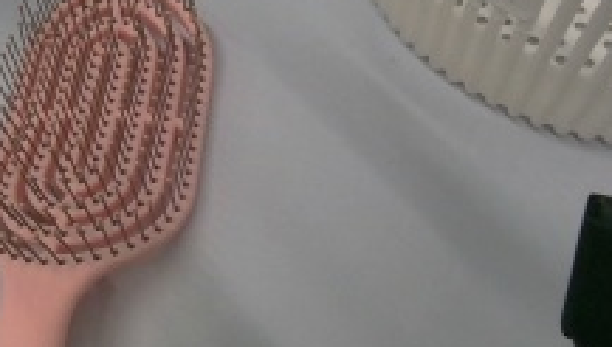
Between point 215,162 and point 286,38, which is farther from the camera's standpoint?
point 286,38

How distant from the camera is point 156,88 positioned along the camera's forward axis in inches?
8.04

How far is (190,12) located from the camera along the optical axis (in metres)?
0.217

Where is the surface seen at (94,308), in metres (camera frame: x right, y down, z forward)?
(-0.062, 0.040, 0.174)

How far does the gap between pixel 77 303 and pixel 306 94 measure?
10.5 centimetres

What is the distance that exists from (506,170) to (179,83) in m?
0.109

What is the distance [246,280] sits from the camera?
180 millimetres

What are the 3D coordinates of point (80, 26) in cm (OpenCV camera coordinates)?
(-8.2, -5.4, 21.3)

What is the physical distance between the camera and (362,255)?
186 mm

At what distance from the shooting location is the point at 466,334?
176 mm

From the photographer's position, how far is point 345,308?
0.178m

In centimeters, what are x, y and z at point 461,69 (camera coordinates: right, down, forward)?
(4.9, -3.4, 20.9)

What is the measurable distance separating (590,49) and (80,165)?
147 millimetres

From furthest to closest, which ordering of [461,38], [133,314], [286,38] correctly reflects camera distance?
[286,38] → [461,38] → [133,314]

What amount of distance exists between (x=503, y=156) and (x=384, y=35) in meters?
0.062

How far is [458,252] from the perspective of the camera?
18.8cm

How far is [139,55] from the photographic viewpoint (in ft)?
0.683

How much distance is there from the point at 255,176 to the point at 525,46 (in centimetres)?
8.7

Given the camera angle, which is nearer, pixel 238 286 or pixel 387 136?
pixel 238 286

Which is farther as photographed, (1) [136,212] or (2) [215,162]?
(2) [215,162]

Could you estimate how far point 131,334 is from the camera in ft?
0.559

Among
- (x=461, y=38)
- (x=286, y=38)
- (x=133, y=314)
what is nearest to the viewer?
(x=133, y=314)

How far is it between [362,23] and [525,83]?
0.216 ft
